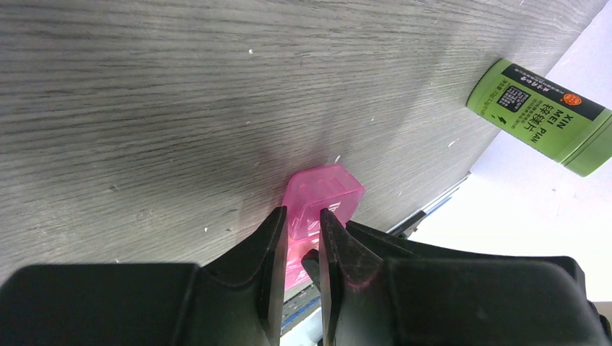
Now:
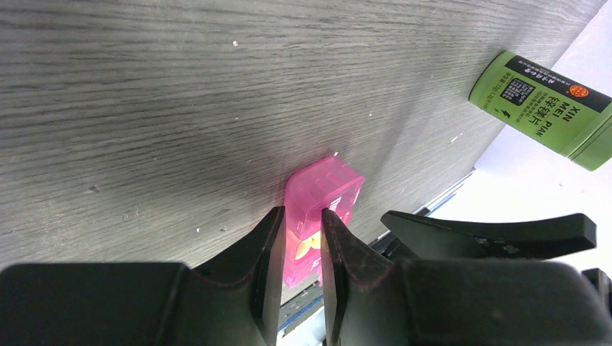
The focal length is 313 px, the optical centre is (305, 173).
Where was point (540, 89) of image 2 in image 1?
[536, 96]
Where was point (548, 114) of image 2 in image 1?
[543, 122]
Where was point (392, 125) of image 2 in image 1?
[393, 129]
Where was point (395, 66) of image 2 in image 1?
[398, 73]
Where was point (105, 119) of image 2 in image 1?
[128, 122]
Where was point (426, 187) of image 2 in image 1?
[422, 190]
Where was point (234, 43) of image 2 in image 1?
[250, 51]
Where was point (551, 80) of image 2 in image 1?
[545, 88]
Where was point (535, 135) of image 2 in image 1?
[529, 141]
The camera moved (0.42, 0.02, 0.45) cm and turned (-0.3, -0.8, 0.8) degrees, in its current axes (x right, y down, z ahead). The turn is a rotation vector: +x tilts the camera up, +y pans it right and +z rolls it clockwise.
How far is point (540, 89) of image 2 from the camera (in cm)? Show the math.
Same point in image 1: (536, 96)
Lens distortion: small
With the camera's turn undone = (536, 96) rotated by (0.3, 0.8, -0.8) degrees = (542, 90)
Disparity in x = 542 - 540 = 2 px, too small to triangulate
Depth: about 22.7 cm
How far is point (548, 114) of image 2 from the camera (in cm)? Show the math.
Same point in image 1: (543, 122)
Lens distortion: small
With the camera's turn undone = (543, 122) rotated by (0.3, 0.8, -0.8) degrees = (549, 116)
Disparity in y = 116 - 114 = 2 px, too small to triangulate
Depth: about 22.6 cm
